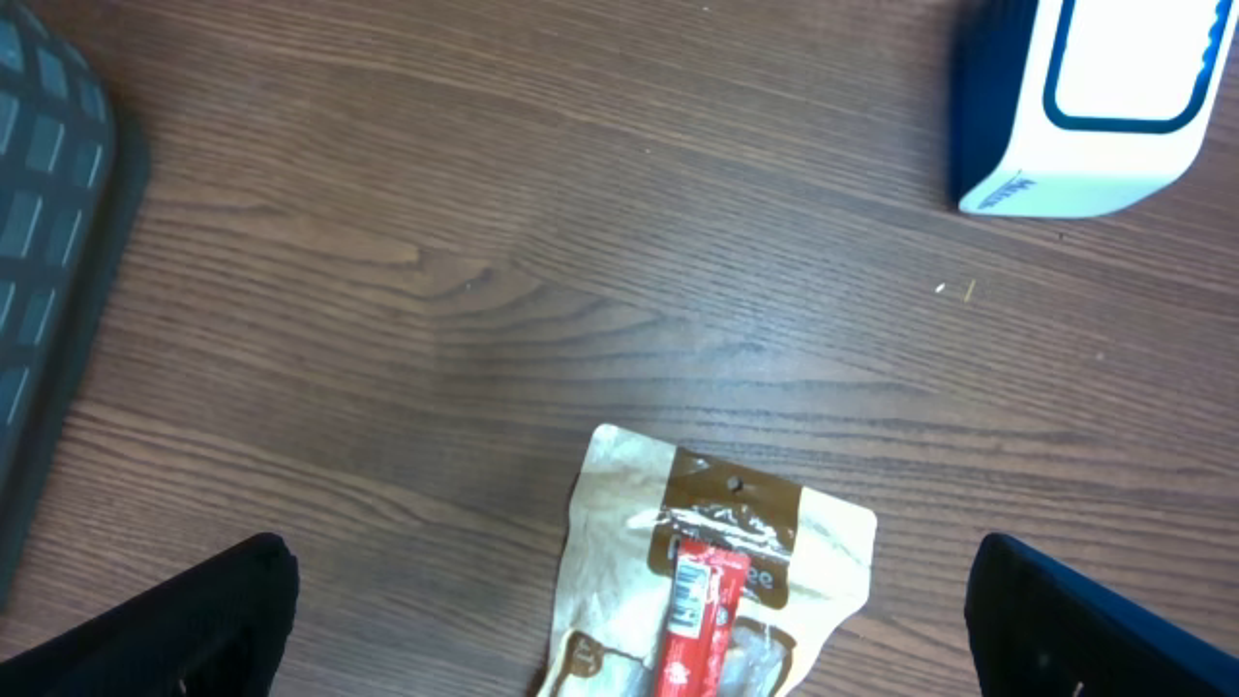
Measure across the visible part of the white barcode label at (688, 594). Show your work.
True size ≈ 3.5 cm
Edge pixels: (682, 636), (694, 562)
Apparent size = √((694 − 682)² + (636 − 562)²) = 75 px
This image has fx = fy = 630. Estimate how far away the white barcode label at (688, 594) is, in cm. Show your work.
Depth = focal length × true size / apparent size = 630 × 3.5 / 75 = 29.4 cm
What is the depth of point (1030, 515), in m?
0.33
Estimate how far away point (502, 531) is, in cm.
32.5
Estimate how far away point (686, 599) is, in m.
0.30
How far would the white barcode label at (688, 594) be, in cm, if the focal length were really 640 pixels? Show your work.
Depth = focal length × true size / apparent size = 640 × 3.5 / 75 = 29.9 cm
